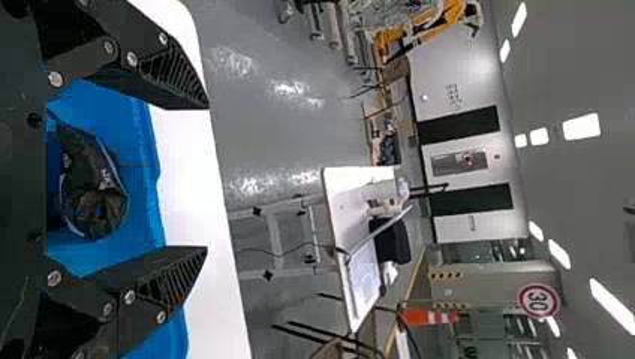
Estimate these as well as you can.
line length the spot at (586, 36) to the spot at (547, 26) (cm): 134
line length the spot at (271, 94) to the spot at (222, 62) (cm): 52
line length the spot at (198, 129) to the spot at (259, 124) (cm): 169
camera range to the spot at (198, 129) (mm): 524
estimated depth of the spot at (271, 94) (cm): 237
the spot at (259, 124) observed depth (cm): 218
